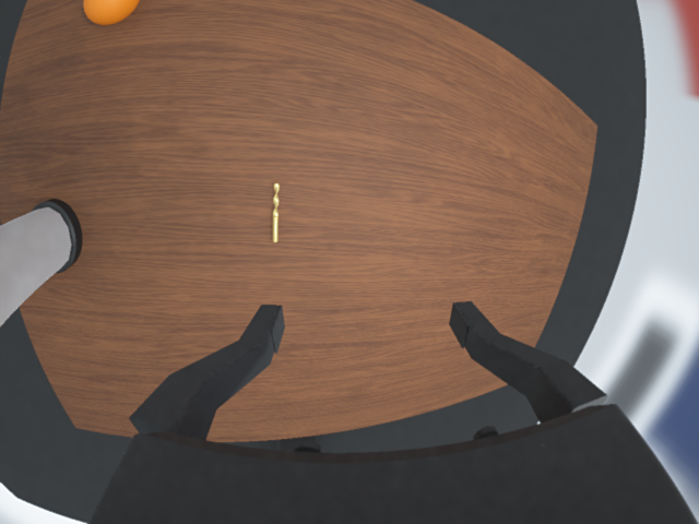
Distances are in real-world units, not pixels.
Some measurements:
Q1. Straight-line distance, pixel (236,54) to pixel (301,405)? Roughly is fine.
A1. 508 millimetres

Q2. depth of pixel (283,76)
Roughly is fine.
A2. 260 millimetres

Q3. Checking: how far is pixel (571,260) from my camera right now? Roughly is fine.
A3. 2120 millimetres

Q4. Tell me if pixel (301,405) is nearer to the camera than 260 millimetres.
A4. No

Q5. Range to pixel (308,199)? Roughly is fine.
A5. 321 millimetres

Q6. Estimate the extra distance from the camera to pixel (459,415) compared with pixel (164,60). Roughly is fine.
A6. 2159 millimetres

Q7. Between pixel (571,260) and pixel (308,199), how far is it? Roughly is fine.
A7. 2780 millimetres

